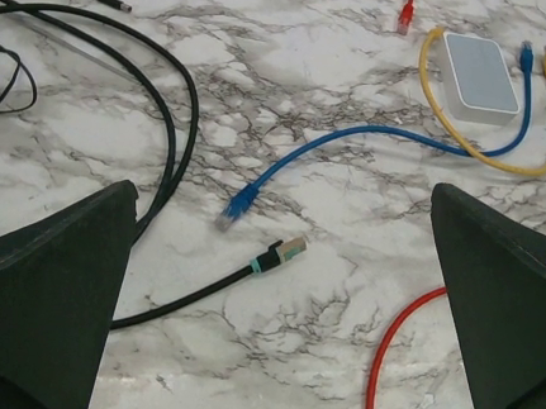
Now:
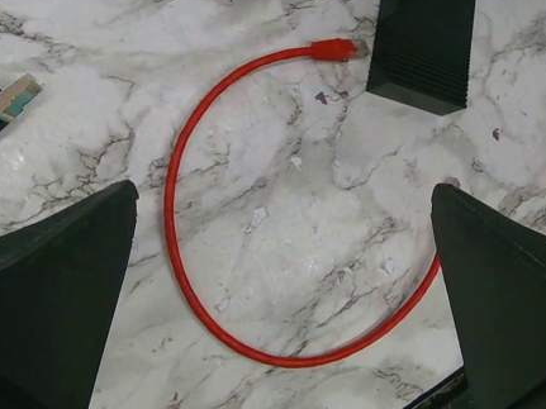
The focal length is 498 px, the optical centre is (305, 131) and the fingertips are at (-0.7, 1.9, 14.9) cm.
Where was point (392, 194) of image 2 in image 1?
out of view
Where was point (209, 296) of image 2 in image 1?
out of view
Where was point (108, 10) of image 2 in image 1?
[352, 215]
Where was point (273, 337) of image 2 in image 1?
out of view
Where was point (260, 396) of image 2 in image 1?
out of view
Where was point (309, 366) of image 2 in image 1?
out of view
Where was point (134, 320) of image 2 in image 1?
out of view
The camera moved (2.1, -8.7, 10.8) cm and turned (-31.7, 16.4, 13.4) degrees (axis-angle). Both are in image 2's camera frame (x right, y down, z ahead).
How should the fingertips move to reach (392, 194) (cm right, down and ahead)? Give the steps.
Same point in image 1: out of view, so can't triangulate
Estimated depth: about 34.0 cm
Right of the camera = (x - centre x) * depth / focal length = (392 - 305) * 34.0 / 498 = 5.9 cm
Down from the camera = (y - centre y) * depth / focal length = (194 - 131) * 34.0 / 498 = 4.3 cm
From the fingertips = (right, down, depth) - fingertips = (5.9, 4.3, 34.0) - (-0.7, 1.9, 14.9) = (6.6, 2.4, 19.1) cm
Between the fingers? no
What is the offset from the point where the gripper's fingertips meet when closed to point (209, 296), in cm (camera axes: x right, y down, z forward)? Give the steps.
Same point in image 1: out of view, so can't triangulate
Estimated depth: about 28.0 cm
Right of the camera = (x - centre x) * depth / focal length = (209 - 305) * 28.0 / 498 = -5.4 cm
Down from the camera = (y - centre y) * depth / focal length = (296 - 131) * 28.0 / 498 = 9.3 cm
From the fingertips = (right, down, depth) - fingertips = (-5.4, 9.3, 28.0) - (-0.7, 1.9, 14.9) = (-4.7, 7.4, 13.1) cm
Between the fingers? no
